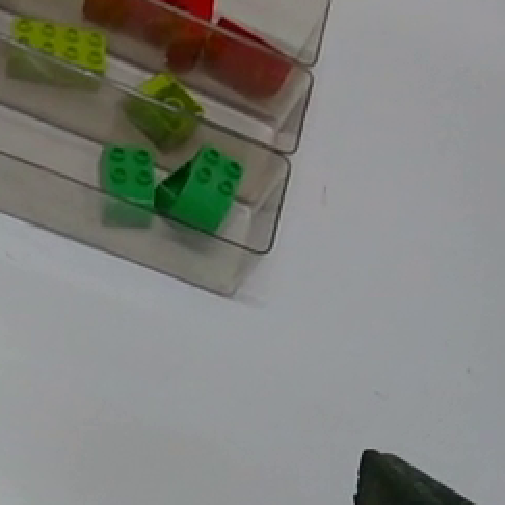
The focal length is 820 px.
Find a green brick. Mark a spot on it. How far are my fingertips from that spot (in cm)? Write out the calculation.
Where the fingertips would meet: at (130, 462), depth ~ 14.9 cm
Green brick: at (167, 113), depth ~ 53.3 cm
Ahead = object depth - fingertip depth = 53.3 - 14.9 = 38.4 cm
Right of the fingertips ~ 0.8 cm
Down from the fingertips ~ -18.5 cm
Distance = sqrt(ahead**2 + right**2 + down**2) = sqrt(38.4**2 + 0.8**2 + (-18.5)**2) = 42.6 cm
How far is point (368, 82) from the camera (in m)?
0.649
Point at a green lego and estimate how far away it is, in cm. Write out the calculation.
Position in the image: (198, 192)
Opposite edges: (183, 221), (218, 151)
Span in the image = sqrt((218 - 183)**2 + (221 - 151)**2) = 78 px
Real span ~ 5.1 cm
Distance from the camera = focal length * real span / span in the image = 820 * 5.1 / 78 = 53.6 cm
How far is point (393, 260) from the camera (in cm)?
58.7
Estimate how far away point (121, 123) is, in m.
0.550
